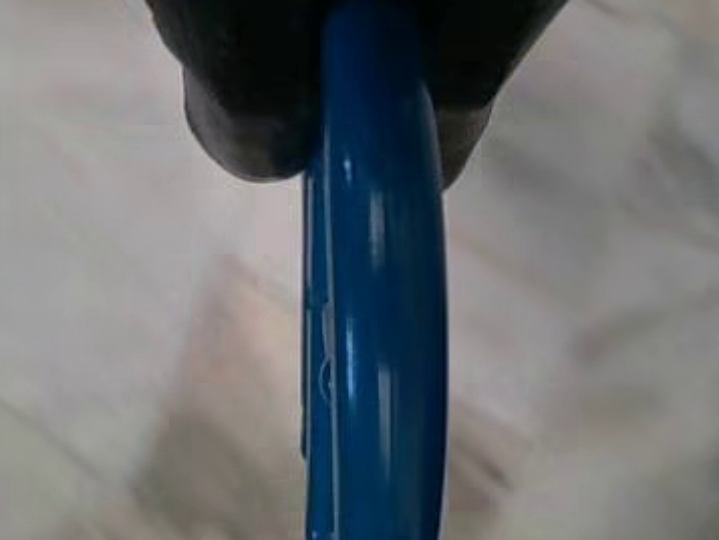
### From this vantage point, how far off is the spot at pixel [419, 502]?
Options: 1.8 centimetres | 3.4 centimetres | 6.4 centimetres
6.4 centimetres

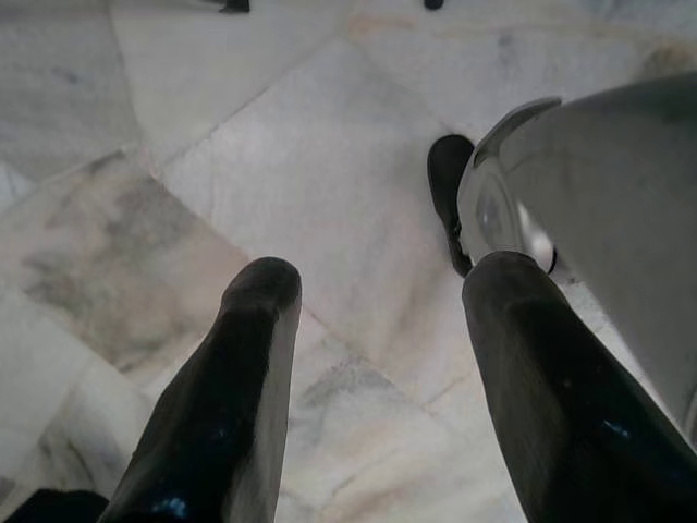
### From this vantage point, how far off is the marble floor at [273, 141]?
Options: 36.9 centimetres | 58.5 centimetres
58.5 centimetres

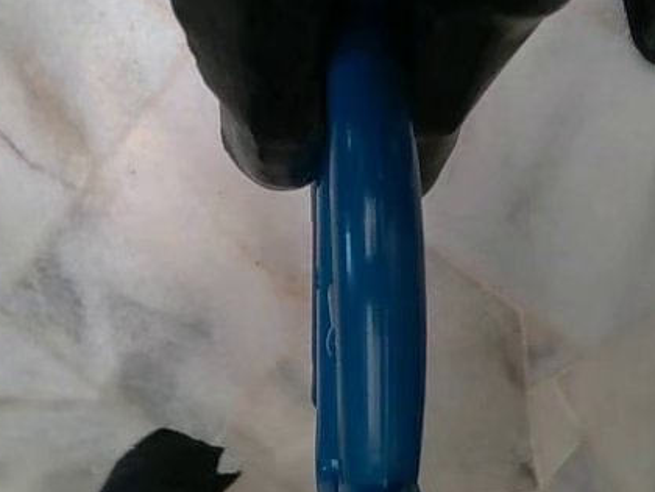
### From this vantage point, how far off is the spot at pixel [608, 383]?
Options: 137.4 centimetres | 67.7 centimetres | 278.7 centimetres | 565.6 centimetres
67.7 centimetres

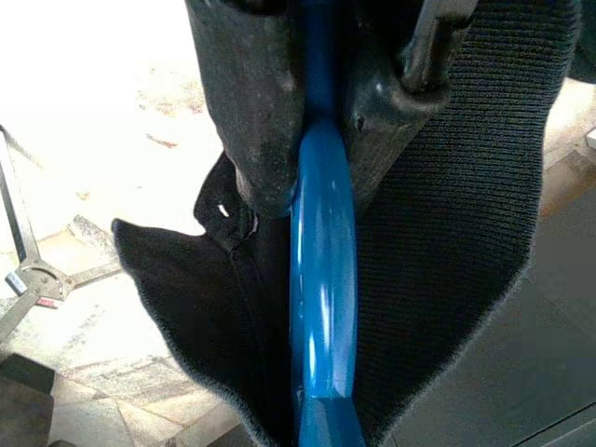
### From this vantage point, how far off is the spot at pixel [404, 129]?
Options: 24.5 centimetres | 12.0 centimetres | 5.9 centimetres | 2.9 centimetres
5.9 centimetres

